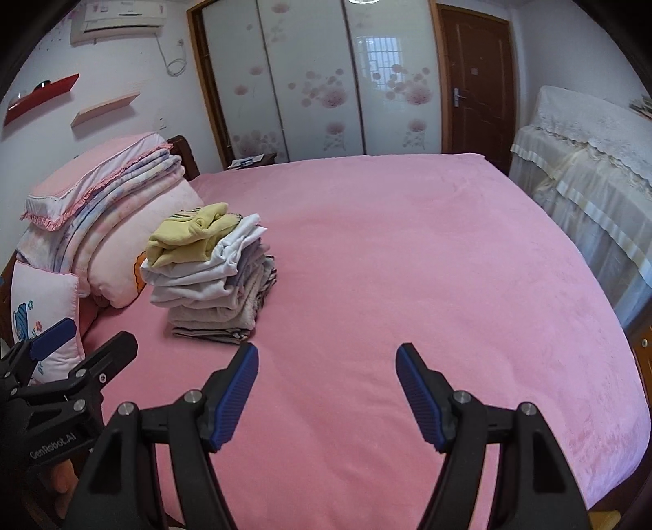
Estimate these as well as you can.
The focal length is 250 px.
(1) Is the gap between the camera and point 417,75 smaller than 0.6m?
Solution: No
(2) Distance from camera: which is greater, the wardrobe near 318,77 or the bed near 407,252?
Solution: wardrobe
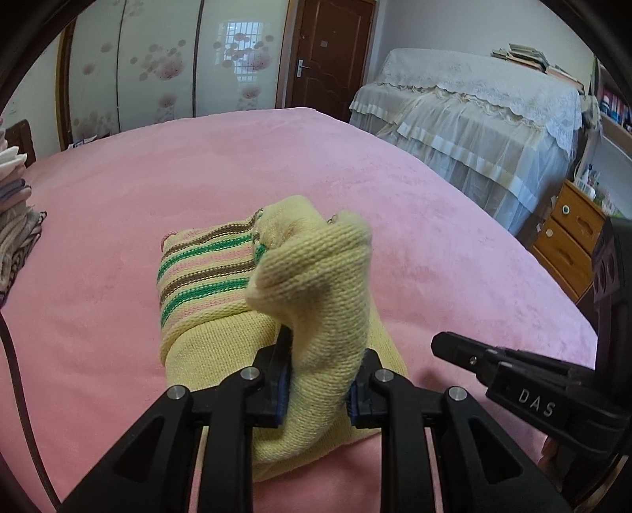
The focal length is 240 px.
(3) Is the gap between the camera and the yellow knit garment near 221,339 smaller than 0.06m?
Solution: No
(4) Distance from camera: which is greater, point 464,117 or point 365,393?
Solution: point 464,117
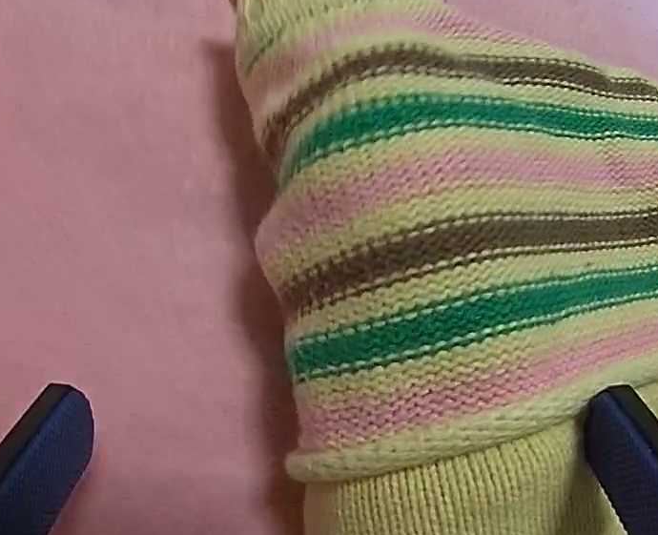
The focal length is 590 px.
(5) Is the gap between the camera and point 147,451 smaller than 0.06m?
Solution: No
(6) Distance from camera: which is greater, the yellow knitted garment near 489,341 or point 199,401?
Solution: point 199,401
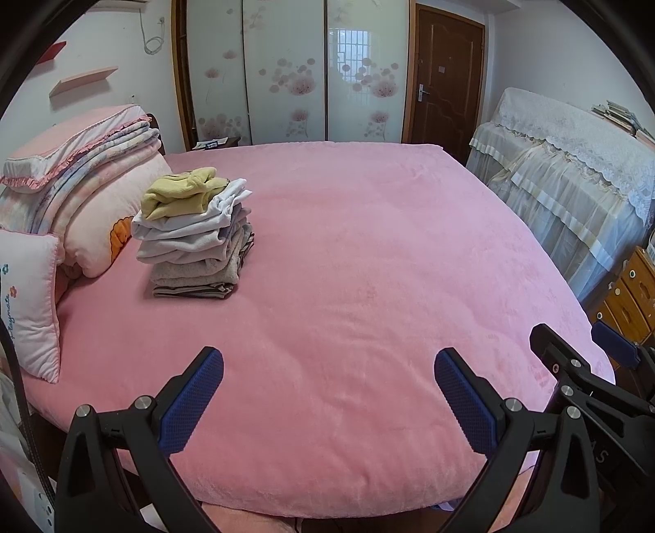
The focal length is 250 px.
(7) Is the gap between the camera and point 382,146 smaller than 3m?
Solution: Yes
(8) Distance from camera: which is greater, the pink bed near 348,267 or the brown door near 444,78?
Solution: brown door
